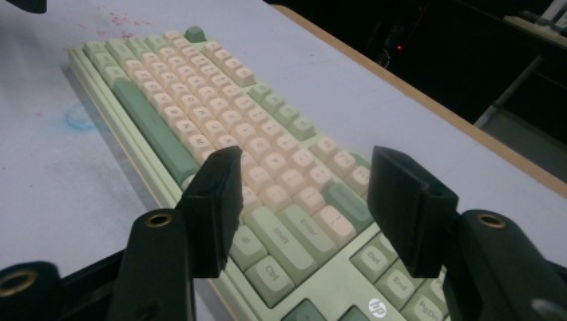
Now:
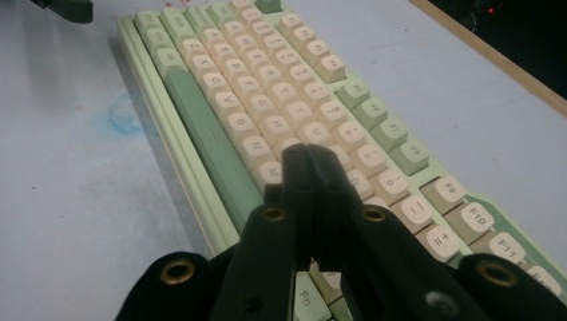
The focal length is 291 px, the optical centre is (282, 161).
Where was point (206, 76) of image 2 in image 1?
[146, 84]
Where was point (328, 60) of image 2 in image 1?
[240, 71]
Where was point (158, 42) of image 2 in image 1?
[105, 62]
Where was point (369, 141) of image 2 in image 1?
[270, 119]
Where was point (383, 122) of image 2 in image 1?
[280, 107]
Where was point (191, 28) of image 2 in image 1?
[132, 53]
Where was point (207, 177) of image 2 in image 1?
[150, 148]
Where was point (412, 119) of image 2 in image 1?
[314, 114]
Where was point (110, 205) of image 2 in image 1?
[71, 177]
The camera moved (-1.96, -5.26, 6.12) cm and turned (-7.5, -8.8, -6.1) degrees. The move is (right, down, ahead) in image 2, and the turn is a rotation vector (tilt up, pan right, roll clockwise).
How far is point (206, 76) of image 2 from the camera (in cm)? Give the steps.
Same point in image 1: (146, 84)
Lens distortion: small
With the camera's turn undone = (146, 84) rotated by (7.5, 8.8, 6.1) degrees = (203, 35)
Parallax in y = 35 - 76 = -41 px
Pixels from centre = 35 - 161 = -126 px
Depth = (focal length * move down - pixels from centre * move ahead) / parallax = (291 * (-5.26) - (-126) * 6.12) / (-41) = (-1530.66 - (-771.12)) / (-41) = -759.54 / (-41) = 18.5 cm
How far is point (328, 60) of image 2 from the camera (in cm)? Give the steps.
Same point in image 1: (240, 71)
Lens distortion: small
With the camera's turn undone = (240, 71) rotated by (7.5, 8.8, 6.1) degrees = (296, 26)
Parallax in y = 26 - 60 = -34 px
Pixels from centre = 26 - 161 = -135 px
Depth = (focal length * move down - pixels from centre * move ahead) / parallax = (291 * (-5.26) - (-135) * 6.12) / (-34) = (-1530.66 - (-826.2)) / (-34) = -704.46 / (-34) = 20.7 cm
